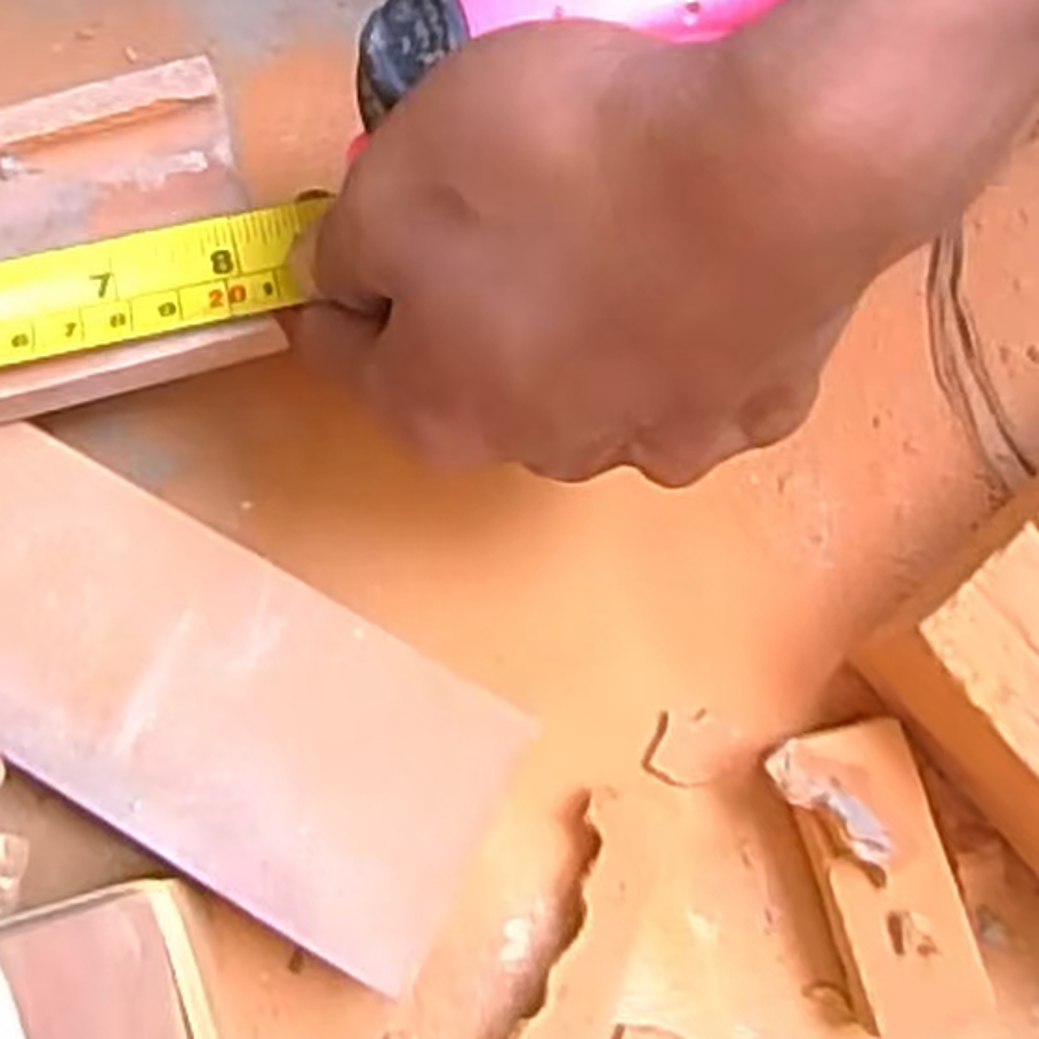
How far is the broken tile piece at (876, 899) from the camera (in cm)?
29.3
